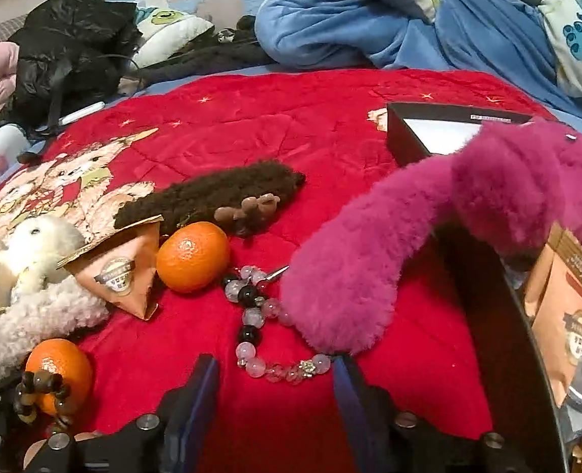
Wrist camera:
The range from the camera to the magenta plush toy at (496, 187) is 73 millimeters.
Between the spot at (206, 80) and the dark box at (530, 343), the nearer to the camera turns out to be the dark box at (530, 343).
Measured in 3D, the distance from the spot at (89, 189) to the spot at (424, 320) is 321 millimeters.
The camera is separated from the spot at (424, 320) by 125 millimeters.
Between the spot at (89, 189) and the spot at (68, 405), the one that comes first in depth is the spot at (68, 405).
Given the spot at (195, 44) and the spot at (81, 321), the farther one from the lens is the spot at (195, 44).
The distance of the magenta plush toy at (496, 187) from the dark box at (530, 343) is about 50 millimeters.
